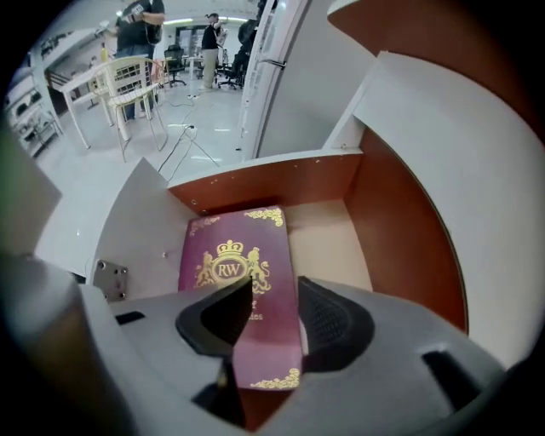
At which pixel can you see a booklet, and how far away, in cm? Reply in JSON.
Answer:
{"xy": [234, 255], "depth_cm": 15.0}

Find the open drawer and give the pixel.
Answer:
[400,238]

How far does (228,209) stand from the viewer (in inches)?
7.86

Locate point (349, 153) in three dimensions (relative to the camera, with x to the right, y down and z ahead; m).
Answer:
(0.090, -0.072, 0.132)

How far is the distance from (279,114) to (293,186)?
0.403m

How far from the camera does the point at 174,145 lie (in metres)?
0.857

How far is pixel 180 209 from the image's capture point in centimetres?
16.8

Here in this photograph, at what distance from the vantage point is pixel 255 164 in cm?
14.0

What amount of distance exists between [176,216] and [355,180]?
26.1 centimetres

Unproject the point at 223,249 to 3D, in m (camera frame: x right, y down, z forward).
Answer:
(-0.065, 0.045, 0.155)

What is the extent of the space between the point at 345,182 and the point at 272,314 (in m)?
0.194

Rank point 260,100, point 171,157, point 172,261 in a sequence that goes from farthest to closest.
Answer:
point 171,157 → point 260,100 → point 172,261

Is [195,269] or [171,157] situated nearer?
[195,269]

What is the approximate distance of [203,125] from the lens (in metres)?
1.094

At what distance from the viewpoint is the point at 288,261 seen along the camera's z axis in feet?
0.456

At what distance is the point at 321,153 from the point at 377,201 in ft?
0.281

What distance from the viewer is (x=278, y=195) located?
0.183m

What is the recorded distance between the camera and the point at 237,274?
14.0 cm

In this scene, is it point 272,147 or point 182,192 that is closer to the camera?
point 182,192
